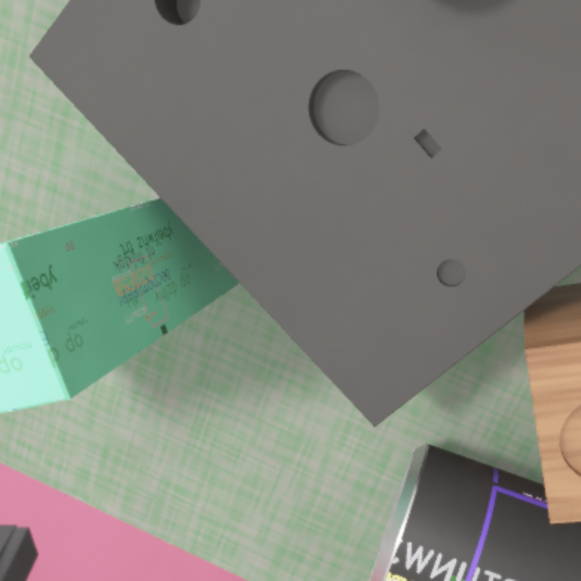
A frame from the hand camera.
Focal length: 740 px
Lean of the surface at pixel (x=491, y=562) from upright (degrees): 64
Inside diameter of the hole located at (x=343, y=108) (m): 0.02
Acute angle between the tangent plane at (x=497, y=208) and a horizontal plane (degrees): 0
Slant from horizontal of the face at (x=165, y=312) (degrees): 90
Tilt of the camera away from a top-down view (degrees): 22
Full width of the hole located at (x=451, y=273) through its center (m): 0.01
